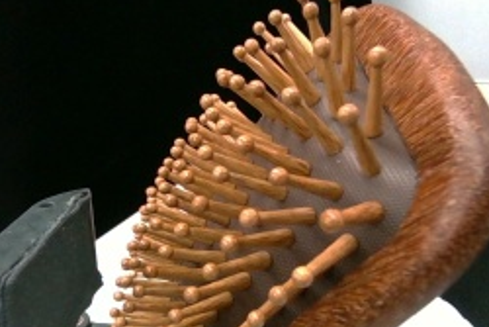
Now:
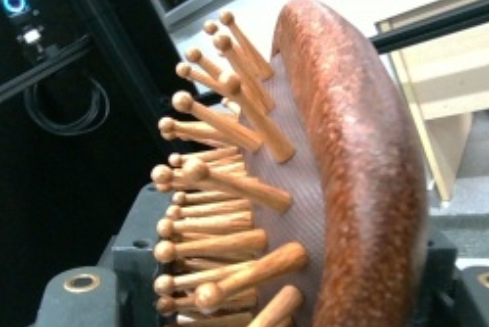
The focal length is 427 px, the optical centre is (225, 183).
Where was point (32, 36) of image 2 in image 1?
out of view
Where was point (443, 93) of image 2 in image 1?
out of view
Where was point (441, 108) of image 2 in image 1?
out of view
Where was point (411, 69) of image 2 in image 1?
out of view
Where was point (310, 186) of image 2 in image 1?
moved
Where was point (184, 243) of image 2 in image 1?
moved
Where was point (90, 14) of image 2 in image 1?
out of view
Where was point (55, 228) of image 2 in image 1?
[176, 48]
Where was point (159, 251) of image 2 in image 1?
moved
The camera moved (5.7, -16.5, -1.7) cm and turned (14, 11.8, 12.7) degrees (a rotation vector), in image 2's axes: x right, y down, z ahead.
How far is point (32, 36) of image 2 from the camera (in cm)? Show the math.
Match in image 1: out of view, so can't triangulate
Depth ≈ 127.7 cm
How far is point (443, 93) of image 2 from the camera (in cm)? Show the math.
Match in image 1: out of view, so can't triangulate
Depth ≈ 127.4 cm
